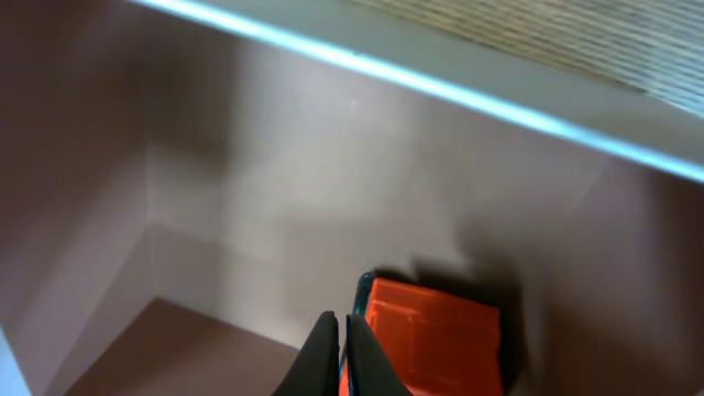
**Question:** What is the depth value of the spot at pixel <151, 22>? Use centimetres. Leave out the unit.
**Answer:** 14.0

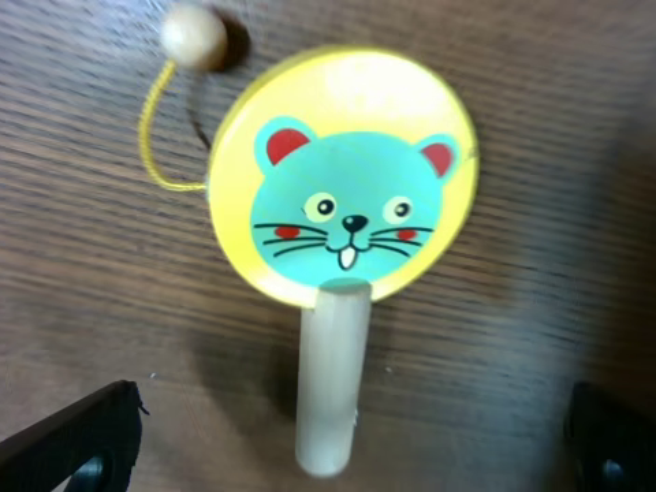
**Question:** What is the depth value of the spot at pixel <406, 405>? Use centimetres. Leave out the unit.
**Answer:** 12.3

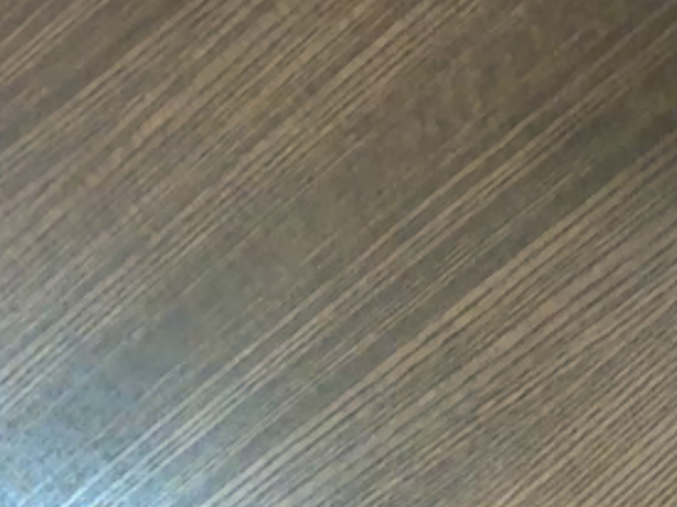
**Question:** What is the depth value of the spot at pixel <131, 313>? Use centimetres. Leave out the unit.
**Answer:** 24.5

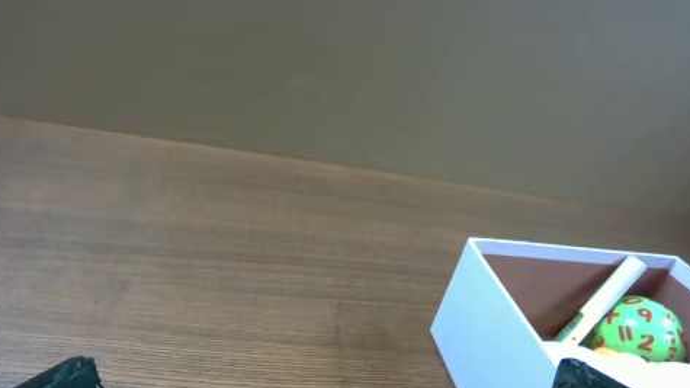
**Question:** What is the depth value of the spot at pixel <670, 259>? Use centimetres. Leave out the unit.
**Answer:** 38.0

